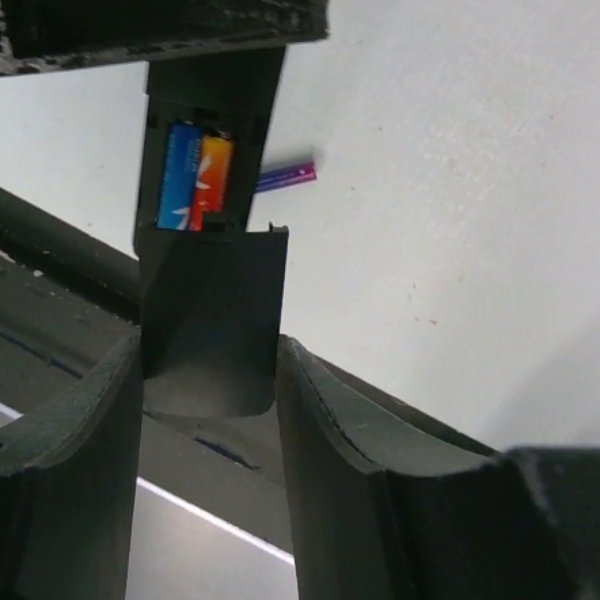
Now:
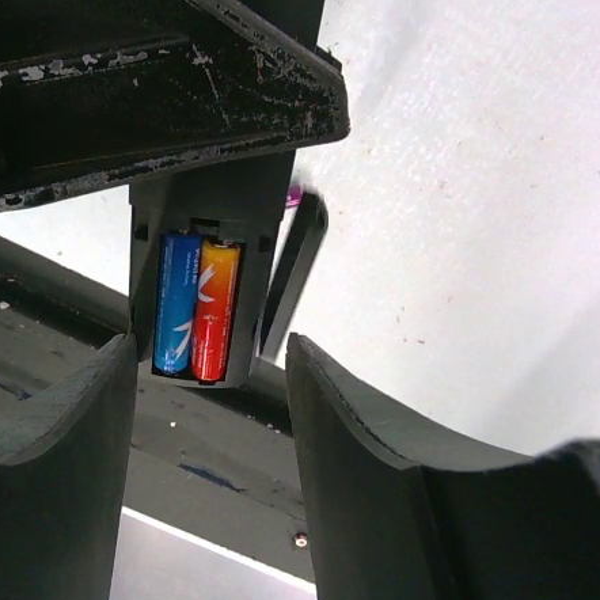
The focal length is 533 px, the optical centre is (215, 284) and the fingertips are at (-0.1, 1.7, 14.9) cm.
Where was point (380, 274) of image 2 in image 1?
[392, 250]
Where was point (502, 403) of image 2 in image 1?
[513, 392]
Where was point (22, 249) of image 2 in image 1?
[57, 220]
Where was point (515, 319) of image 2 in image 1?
[526, 303]
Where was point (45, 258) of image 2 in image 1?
[77, 229]
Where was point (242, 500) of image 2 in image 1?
[255, 478]
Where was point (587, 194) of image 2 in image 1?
[598, 174]
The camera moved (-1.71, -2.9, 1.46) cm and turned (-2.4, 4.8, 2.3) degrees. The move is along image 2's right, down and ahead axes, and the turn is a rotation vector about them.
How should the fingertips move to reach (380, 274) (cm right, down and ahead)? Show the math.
In image 1: (392, 250)
Lens distortion: small
Without the rotation = (392, 250) rotated by (2.4, -4.8, -2.3) degrees = (342, 223)
Parallax in y = 223 - 274 = -51 px
Pixels from centre = 223 - 284 = -61 px
Depth = (focal length × move down - pixels from centre × move ahead) / parallax = (533 × (-2.9) - (-61) × 1.46) / (-51) = (-1545.7 - (-89.06)) / (-51) = -1456.64 / (-51) = 28.6 cm
Right of the camera = (x - centre x) × depth / focal length = (380 - 215) × 28.6 / 533 = 8.9 cm
Down from the camera = (y - centre y) × depth / focal length = (274 - 284) × 28.6 / 533 = -0.5 cm
Offset = (right, down, depth) - fingertips = (8.9, -0.5, 28.6) - (-0.1, 1.7, 14.9) = (9.0, -2.2, 13.7) cm
Would closing now pinch that exact spot? no
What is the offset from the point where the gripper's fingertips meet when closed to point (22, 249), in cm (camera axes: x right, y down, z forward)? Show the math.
In image 1: (57, 220)
Lens distortion: small
Without the rotation = (57, 220) rotated by (2.4, -4.8, -2.3) degrees = (3, 203)
Parallax in y = 203 - 249 = -46 px
Pixels from centre = 203 - 284 = -81 px
Depth = (focal length × move down - pixels from centre × move ahead) / parallax = (533 × (-2.9) - (-81) × 1.46) / (-46) = (-1545.7 - (-118.26)) / (-46) = -1427.44 / (-46) = 31.0 cm
Right of the camera = (x - centre x) × depth / focal length = (22 - 215) × 31.0 / 533 = -11.2 cm
Down from the camera = (y - centre y) × depth / focal length = (249 - 284) × 31.0 / 533 = -2.0 cm
Offset = (right, down, depth) - fingertips = (-11.2, -2.0, 31.0) - (-0.1, 1.7, 14.9) = (-11.1, -3.7, 16.1) cm
Would closing now pinch that exact spot? no
